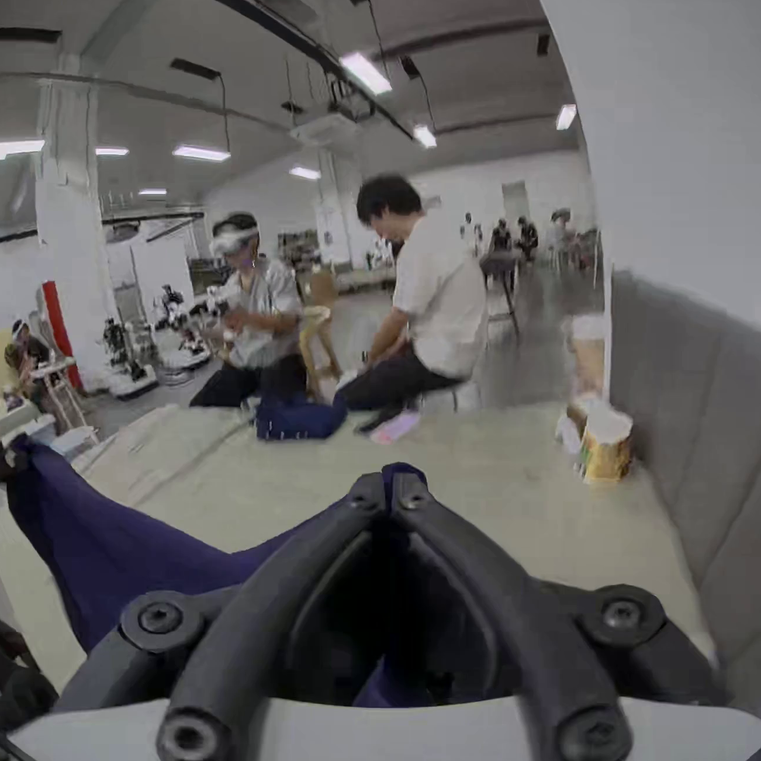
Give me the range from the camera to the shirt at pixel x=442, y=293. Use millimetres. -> 1073
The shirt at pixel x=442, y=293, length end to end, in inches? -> 20.4
